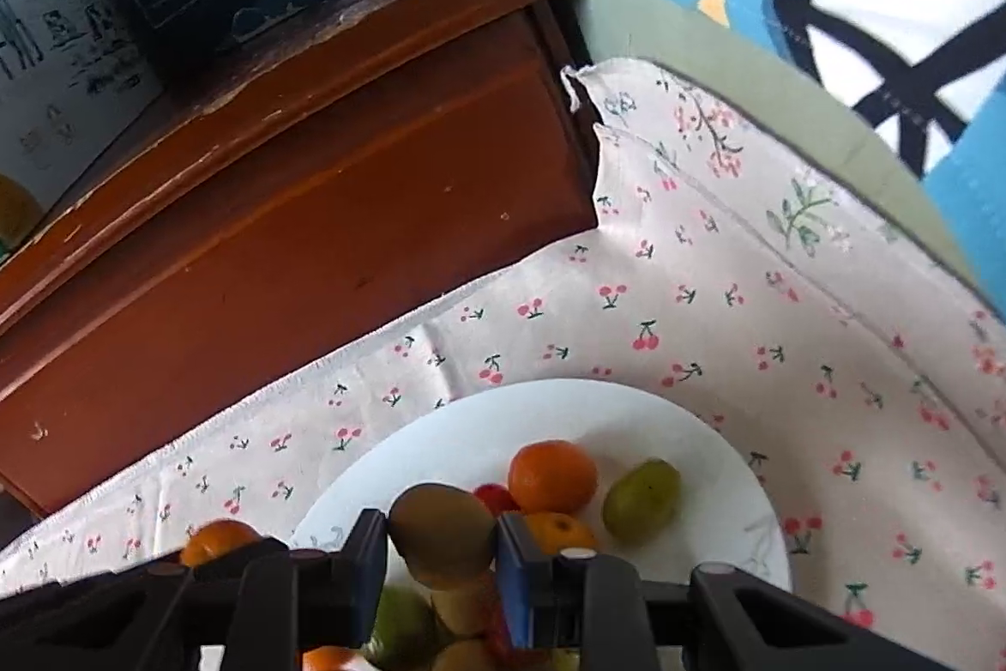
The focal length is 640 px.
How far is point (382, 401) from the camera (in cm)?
33.3
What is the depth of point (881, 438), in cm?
18.4
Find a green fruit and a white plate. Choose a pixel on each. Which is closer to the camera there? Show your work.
Green fruit: at (643, 501), depth ≈ 20.1 cm
White plate: at (467, 443), depth ≈ 27.5 cm
Comparison: 20.1 < 27.5
Answer: green fruit
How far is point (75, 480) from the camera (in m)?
0.382
